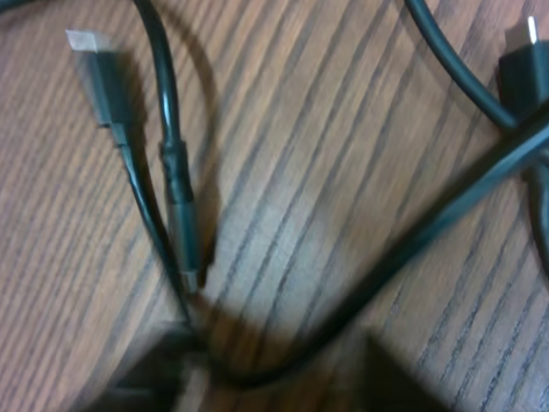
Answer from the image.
Q1. Give me the depth of the silvery-tipped plug located at (85, 45). Measure in inches.
A1. 5 inches

Q2. Give me the depth of the spot at (164, 113). Measure in inches.
A2. 4 inches

Q3. Give me the depth of the spot at (396, 169). Measure in inches.
A3. 4 inches

Q4. Give me the depth of the spot at (73, 357). Measure in inches.
A4. 5 inches

Q5. Give me the depth of the spot at (336, 137). Measure in inches.
A5. 4 inches

